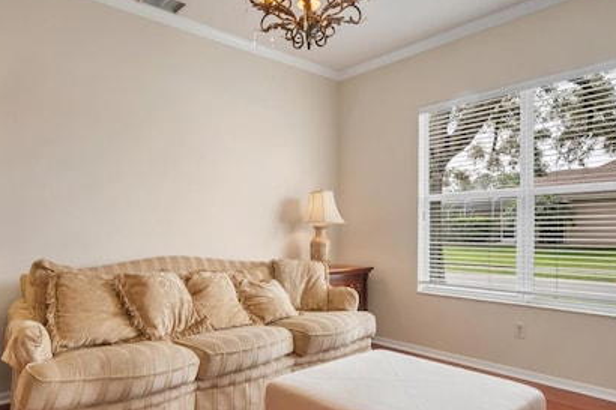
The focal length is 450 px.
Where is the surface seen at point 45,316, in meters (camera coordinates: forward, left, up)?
(2.31, 1.45, -0.61)

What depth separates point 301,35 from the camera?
2.24 meters

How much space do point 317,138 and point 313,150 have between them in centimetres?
15

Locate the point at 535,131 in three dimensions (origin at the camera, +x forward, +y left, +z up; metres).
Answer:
(3.60, -1.71, 0.55)

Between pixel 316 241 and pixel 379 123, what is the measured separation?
4.43 feet

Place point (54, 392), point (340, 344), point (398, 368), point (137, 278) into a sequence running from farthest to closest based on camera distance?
point (340, 344)
point (137, 278)
point (398, 368)
point (54, 392)

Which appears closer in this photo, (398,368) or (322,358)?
(398,368)

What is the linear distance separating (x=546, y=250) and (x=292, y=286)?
195cm

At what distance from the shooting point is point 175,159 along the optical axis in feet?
11.7

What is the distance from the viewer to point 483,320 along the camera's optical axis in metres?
3.71

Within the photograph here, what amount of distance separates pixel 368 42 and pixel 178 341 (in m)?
3.11

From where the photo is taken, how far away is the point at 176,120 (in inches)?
141

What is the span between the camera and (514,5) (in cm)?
366

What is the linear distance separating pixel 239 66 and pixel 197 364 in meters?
2.73

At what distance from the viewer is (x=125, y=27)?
131 inches

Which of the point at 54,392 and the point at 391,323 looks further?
the point at 391,323

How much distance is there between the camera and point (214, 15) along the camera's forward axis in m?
3.60

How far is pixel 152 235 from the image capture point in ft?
11.1

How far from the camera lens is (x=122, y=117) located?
327 cm

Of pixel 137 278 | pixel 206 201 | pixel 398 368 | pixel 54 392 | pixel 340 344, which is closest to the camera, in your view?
pixel 54 392

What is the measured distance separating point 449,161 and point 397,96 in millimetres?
828

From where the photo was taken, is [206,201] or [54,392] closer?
[54,392]

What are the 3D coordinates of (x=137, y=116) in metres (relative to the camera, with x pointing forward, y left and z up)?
(3.35, 1.31, 0.67)
